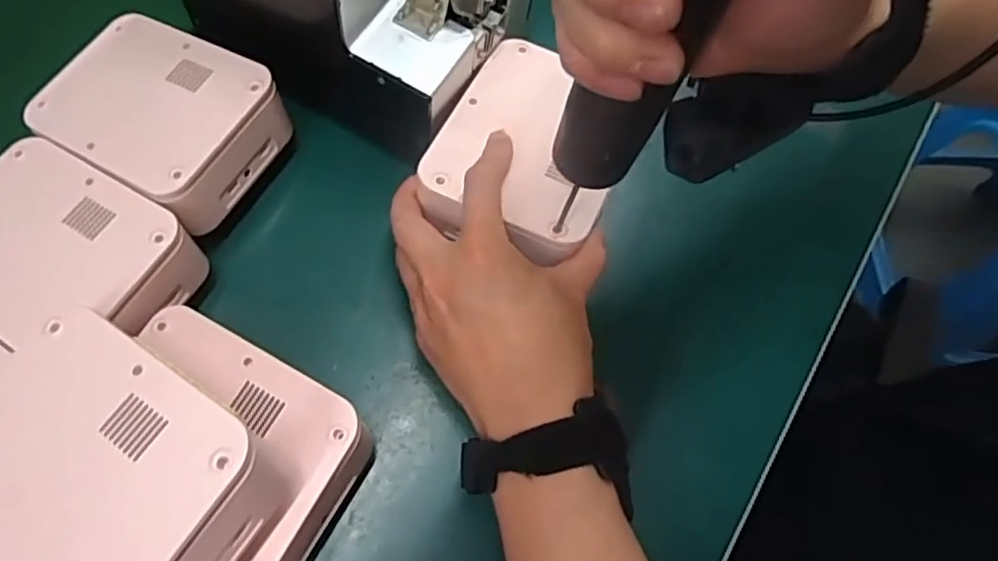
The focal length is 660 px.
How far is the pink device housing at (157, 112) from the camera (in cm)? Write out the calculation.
Edges: (78, 53), (264, 173)
Real span: about 13.1 cm
Span in pixels = sqrt((264 - 78)^2 + (173 - 53)^2) = 221 px
Depth = focal length * real span / span in pixels = 660 * 13.1 / 221 = 39.1 cm
